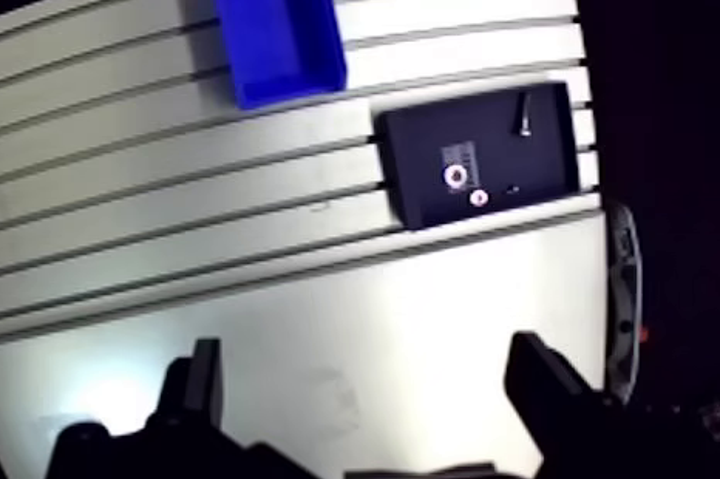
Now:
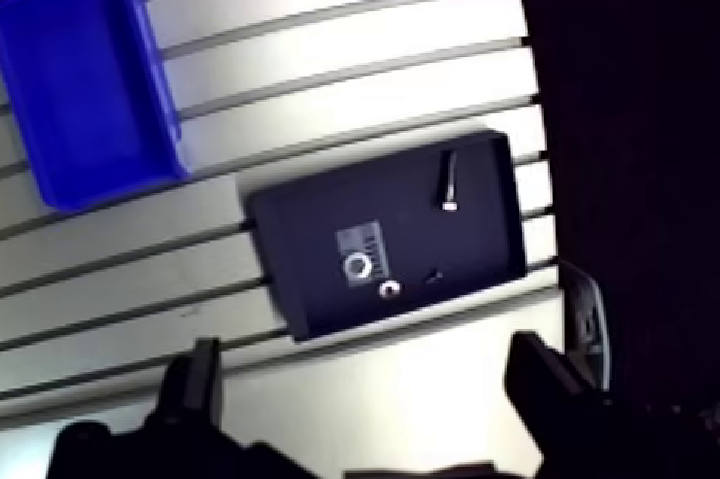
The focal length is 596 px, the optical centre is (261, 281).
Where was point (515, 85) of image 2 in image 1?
[568, 50]
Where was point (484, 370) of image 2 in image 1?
[544, 272]
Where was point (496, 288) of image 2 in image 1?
[557, 202]
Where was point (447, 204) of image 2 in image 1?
[523, 131]
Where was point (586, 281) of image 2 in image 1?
[621, 209]
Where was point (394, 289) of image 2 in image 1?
[483, 197]
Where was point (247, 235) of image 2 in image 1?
[374, 146]
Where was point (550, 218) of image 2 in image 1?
[594, 154]
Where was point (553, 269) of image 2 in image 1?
[597, 195]
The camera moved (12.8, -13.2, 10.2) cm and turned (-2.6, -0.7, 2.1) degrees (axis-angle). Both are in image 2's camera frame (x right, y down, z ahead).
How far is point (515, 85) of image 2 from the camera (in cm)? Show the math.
Match in image 1: (568, 50)
Lens distortion: too large to triangulate
Depth ≈ 44.3 cm
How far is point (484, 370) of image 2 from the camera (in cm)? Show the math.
Match in image 1: (544, 272)
Lens distortion: too large to triangulate
Depth ≈ 52.5 cm
